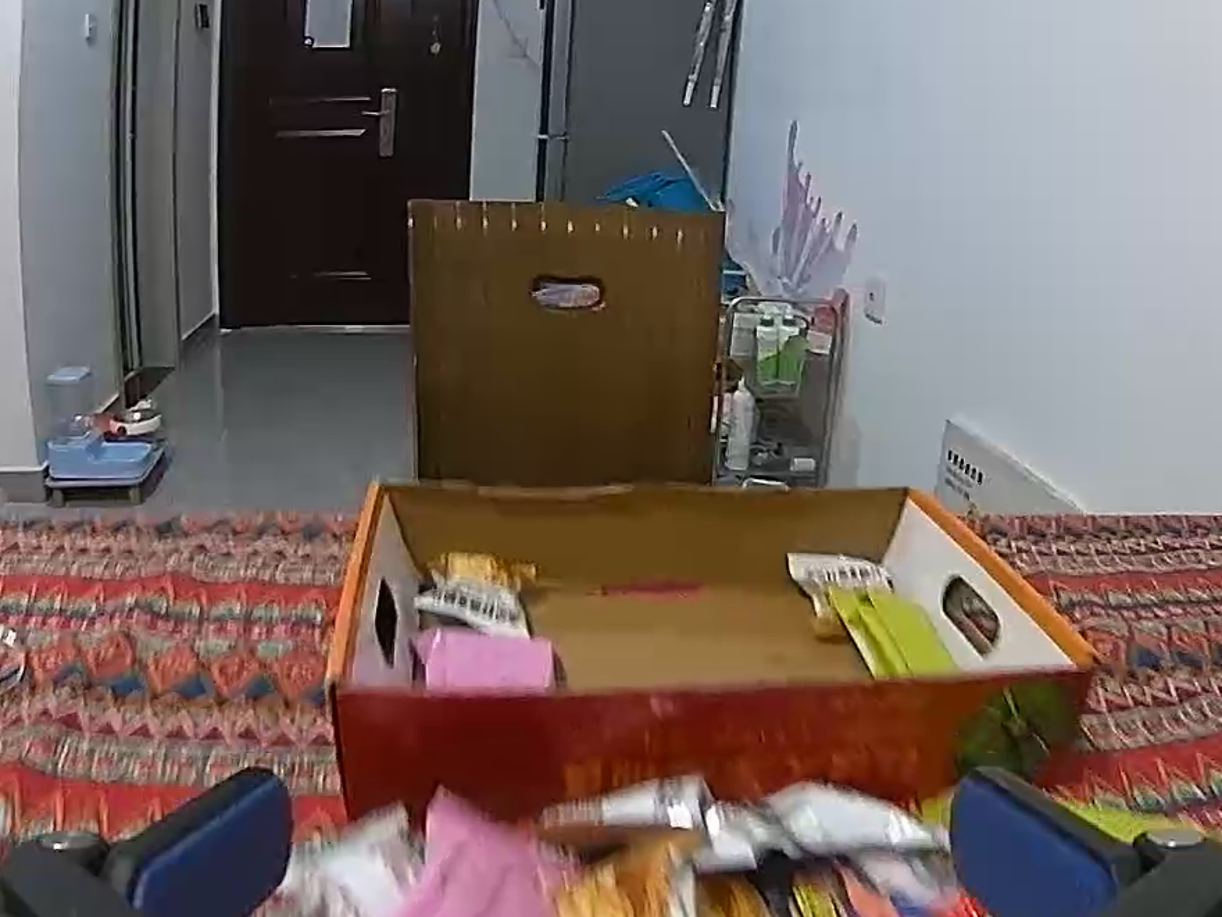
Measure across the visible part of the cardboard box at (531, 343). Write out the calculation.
Physical size ≈ 37.7 cm
Endpoints: (413, 343), (717, 343)
Size in pixels = 717 − 413 = 304 px
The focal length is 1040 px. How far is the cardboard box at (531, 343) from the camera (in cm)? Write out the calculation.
Depth = focal length × physical size / size in pixels = 1040 × 37.7 / 304 = 129.0 cm
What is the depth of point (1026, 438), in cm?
145.3
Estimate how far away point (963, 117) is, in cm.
159.6
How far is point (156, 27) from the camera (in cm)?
341.4
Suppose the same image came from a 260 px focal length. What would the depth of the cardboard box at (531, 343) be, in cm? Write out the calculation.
Depth = focal length × physical size / size in pixels = 260 × 37.7 / 304 = 32.2 cm
